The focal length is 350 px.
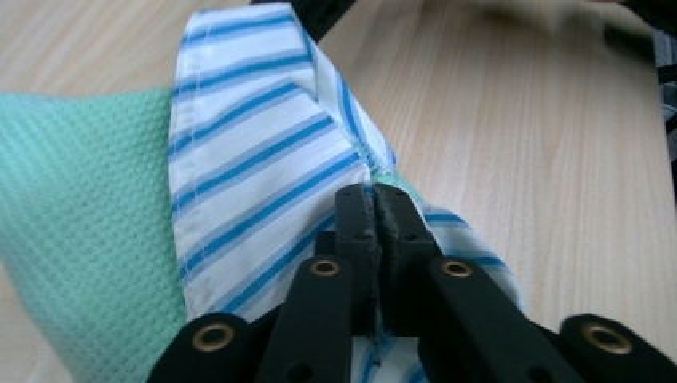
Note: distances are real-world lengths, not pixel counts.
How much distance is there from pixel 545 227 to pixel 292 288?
0.443 feet

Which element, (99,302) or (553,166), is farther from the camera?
(553,166)

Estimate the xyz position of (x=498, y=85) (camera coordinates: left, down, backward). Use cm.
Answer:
(-8.6, -5.7, -18.5)

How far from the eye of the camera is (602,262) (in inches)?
5.96

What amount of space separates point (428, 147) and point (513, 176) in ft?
0.139

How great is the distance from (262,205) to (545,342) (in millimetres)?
72

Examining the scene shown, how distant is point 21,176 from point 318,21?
0.427ft

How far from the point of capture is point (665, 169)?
0.588 feet

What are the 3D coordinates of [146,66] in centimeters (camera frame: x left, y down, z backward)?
(8.7, -5.7, -15.6)

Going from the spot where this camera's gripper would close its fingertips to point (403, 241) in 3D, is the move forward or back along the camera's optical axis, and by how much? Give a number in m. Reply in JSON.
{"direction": "back", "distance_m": 0.040}

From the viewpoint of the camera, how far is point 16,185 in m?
0.124

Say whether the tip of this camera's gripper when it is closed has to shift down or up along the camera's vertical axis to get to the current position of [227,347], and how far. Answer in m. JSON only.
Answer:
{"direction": "down", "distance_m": 0.017}

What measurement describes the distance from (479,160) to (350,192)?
0.095m

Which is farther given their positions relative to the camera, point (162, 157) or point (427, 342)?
point (162, 157)

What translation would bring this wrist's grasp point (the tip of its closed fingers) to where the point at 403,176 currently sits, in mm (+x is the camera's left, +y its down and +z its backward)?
(-18, -14, -37)

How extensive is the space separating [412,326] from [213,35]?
0.101m

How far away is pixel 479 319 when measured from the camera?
0.055 m

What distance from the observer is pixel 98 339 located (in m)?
0.109

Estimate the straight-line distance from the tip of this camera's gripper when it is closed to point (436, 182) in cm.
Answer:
5.5

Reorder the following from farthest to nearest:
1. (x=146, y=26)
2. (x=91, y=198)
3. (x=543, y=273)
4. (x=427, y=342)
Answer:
(x=146, y=26), (x=543, y=273), (x=91, y=198), (x=427, y=342)

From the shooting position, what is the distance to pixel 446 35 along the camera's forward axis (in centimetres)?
19.5

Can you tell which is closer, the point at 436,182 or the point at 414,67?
the point at 436,182

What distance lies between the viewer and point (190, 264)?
9.5cm

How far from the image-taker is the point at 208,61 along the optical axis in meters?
0.107

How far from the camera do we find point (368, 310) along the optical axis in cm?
7.6

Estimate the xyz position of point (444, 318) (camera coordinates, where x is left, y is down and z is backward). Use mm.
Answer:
(-19, 22, -61)

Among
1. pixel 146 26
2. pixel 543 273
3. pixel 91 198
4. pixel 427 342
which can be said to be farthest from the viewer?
pixel 146 26
